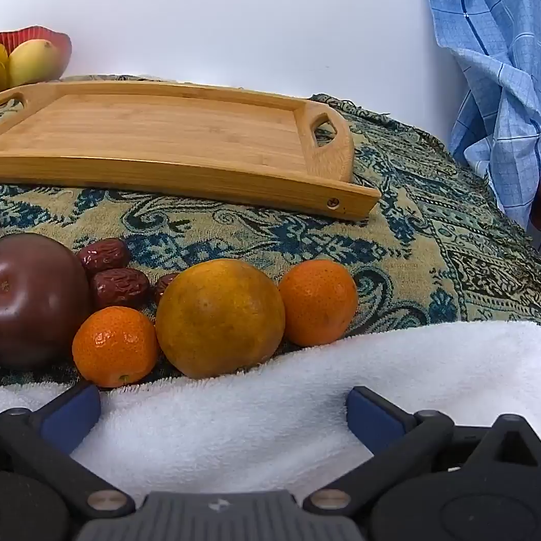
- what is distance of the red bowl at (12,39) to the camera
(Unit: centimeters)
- 52.5 cm
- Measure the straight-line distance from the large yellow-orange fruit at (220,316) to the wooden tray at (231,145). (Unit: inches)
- 8.9 in
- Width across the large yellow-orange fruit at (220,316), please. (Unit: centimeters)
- 5.1 cm
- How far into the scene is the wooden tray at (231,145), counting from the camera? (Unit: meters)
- 0.316 m
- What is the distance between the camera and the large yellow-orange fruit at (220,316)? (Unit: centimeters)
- 13.8 cm
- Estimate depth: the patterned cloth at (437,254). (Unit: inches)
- 9.7 in
